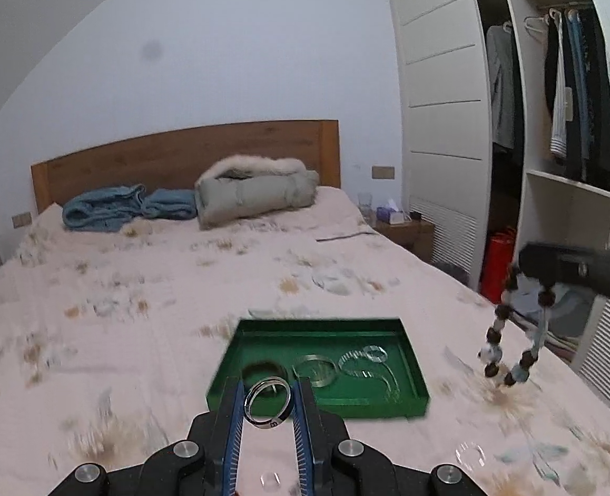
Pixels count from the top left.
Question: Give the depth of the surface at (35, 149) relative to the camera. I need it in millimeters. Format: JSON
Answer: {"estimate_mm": 1407}

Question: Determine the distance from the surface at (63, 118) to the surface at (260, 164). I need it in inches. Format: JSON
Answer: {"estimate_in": 49.5}

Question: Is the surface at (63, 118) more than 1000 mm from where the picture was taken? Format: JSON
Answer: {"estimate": true}

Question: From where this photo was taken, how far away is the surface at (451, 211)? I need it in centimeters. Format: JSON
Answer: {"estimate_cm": 164.9}

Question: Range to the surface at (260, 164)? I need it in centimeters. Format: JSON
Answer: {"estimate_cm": 146.0}

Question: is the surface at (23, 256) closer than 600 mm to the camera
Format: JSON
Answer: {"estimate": false}

